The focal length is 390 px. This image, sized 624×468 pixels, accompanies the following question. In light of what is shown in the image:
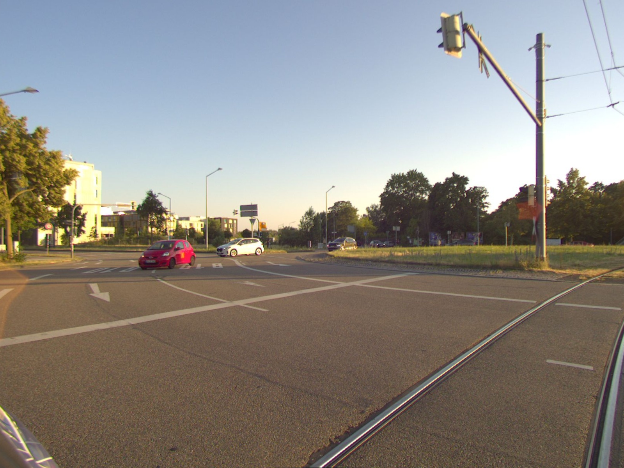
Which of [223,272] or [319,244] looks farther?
[319,244]

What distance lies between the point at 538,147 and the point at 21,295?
17.2 meters

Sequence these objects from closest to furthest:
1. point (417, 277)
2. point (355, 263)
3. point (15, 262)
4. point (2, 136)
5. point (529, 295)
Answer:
1. point (529, 295)
2. point (417, 277)
3. point (355, 263)
4. point (2, 136)
5. point (15, 262)

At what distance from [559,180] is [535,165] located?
61323 millimetres

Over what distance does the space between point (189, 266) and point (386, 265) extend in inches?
416

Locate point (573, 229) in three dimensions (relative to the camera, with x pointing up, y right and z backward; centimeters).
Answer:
(71, 4248, -6216)

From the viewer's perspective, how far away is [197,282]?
497 inches

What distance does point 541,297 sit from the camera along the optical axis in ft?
26.5

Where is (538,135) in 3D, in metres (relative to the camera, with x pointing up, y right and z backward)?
(3.61, 8.49, -14.40)

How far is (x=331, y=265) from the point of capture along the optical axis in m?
19.3

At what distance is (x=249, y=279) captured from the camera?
43.6 feet

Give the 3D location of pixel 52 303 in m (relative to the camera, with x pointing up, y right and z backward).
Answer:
(-1.53, -5.90, -8.98)

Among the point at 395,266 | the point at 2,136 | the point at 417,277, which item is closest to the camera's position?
the point at 417,277

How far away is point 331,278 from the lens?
42.7 ft

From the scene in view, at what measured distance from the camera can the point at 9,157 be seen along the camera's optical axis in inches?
1006

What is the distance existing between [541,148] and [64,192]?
31753mm

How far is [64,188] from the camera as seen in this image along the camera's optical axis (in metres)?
29.2

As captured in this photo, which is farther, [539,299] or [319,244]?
[319,244]

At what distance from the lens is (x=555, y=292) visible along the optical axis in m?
8.78

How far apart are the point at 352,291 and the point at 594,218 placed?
227ft

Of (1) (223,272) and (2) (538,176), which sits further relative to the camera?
(1) (223,272)

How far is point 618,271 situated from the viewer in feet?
42.6

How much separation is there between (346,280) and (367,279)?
81 centimetres
